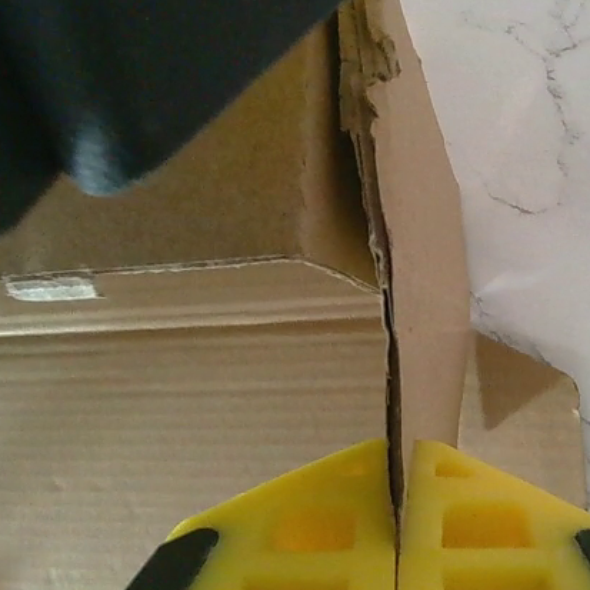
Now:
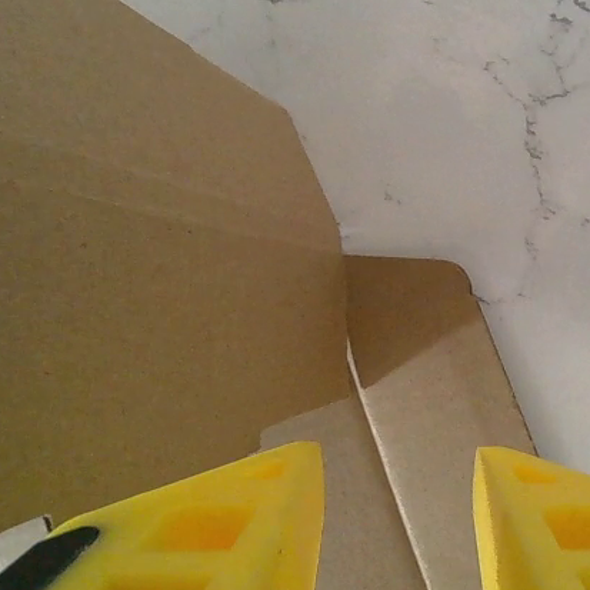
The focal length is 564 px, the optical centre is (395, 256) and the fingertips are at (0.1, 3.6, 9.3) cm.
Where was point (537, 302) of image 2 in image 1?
[574, 206]
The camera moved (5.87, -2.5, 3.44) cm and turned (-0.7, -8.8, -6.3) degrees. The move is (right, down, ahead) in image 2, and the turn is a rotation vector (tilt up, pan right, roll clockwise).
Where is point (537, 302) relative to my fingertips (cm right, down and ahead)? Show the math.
In image 1: (574, 206)
Lens distortion: small
With the camera's turn undone = (574, 206) rotated by (0.7, 8.8, 6.3) degrees = (680, 222)
Shift in x = 680 − 537 = 143 px
Pixels from centre = 680 − 395 = 285 px
Depth = (focal length × move right − pixels from centre × move ahead) ÷ shift = (564 × 5.87 − 285 × 3.44) ÷ 143 = (3310.68 − 980.4) ÷ 143 = 2330.28 ÷ 143 = 16.3 cm
Right of the camera = (x − centre x) × depth ÷ focal length = (537 − 395) × 16.3 ÷ 564 = 4.1 cm
Down from the camera = (y − centre y) × depth ÷ focal length = (302 − 256) × 16.3 ÷ 564 = 1.3 cm
From the fingertips = (right, down, depth) − fingertips = (4.1, 1.3, 16.3) − (0.1, 3.6, 9.3) = (4.0, -2.3, 7.0) cm
Would the fingertips close on that exact spot? no
